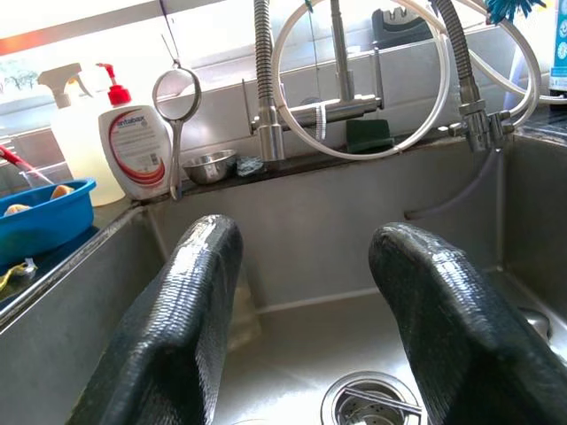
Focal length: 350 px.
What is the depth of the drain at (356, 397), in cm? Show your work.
Physical size ~ 10.5 cm
Edge pixels: (323, 397), (415, 397)
Size in pixels = 415 - 323 = 92 px
Distance = focal length * physical size / size in pixels = 350 * 10.5 / 92 = 39.9 cm
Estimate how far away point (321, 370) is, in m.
0.460
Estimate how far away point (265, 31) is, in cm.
31.8
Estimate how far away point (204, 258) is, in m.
0.071
